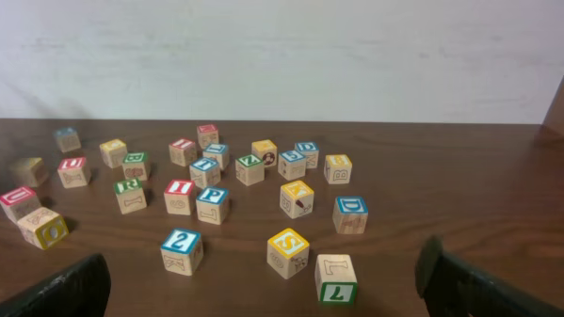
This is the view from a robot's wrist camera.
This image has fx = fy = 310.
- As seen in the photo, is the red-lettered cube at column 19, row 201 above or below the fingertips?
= above
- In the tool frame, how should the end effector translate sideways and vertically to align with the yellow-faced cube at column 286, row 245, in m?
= 0.024 right, 0.110 down
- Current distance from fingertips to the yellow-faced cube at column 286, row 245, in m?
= 0.192
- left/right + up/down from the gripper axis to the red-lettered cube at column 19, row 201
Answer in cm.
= 27.2 left, 10.4 down
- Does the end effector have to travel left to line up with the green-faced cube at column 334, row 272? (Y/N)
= N
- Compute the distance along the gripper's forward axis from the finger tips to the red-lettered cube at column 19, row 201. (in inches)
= 8.6
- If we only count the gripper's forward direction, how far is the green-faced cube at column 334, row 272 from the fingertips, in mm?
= 127
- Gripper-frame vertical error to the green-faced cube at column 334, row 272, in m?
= 0.117 down
